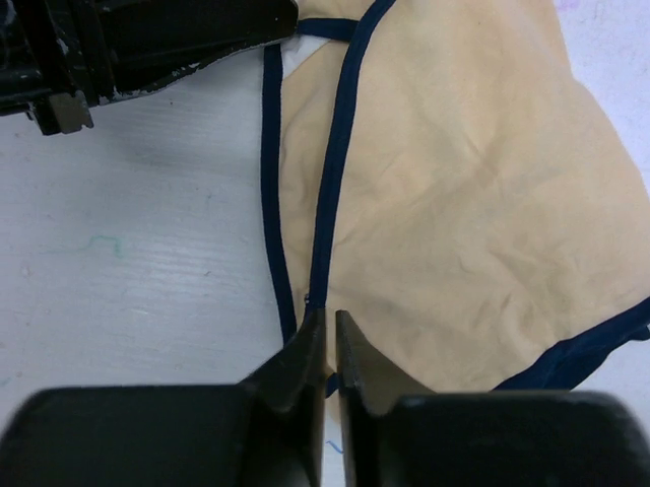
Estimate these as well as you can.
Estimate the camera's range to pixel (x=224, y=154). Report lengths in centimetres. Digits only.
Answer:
17.0
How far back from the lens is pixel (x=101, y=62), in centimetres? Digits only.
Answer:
10.2
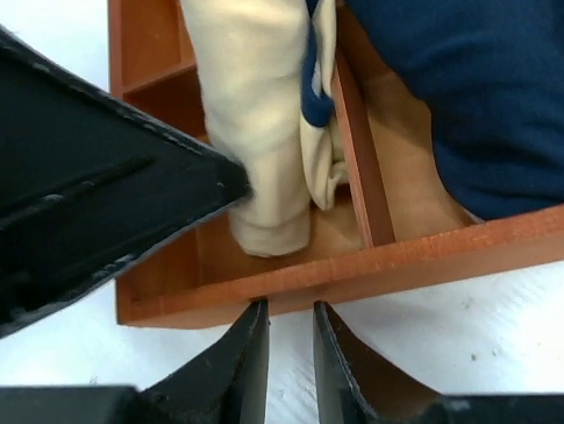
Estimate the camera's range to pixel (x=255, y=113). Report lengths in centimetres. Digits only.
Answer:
14.1
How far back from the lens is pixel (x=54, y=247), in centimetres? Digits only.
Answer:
11.5
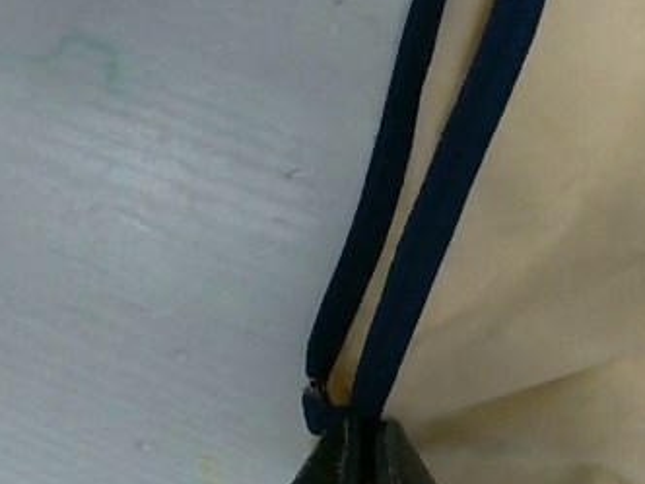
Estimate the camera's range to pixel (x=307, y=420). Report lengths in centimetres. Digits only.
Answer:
17.2
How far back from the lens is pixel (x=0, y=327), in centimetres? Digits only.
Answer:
17.7
